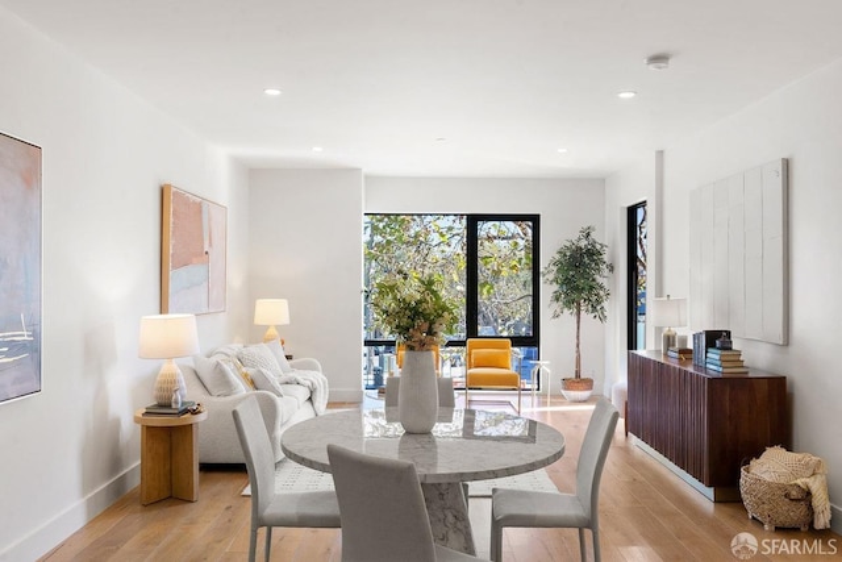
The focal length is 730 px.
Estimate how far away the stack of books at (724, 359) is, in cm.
463.3
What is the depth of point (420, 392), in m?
2.965
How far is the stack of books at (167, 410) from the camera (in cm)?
452.7
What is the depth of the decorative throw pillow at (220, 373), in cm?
534.4
